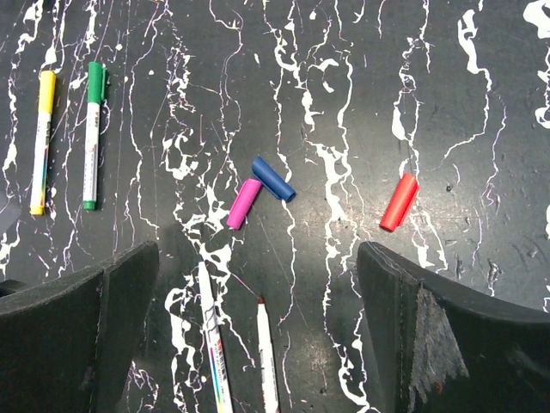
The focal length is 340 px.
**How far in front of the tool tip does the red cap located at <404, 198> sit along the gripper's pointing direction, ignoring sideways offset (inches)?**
~3.0 inches

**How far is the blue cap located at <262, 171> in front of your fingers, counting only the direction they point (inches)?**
~4.3 inches

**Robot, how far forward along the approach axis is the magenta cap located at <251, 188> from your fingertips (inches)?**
~3.9 inches

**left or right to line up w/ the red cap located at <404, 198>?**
right

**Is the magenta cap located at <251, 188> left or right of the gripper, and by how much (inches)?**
left 0.4 inches

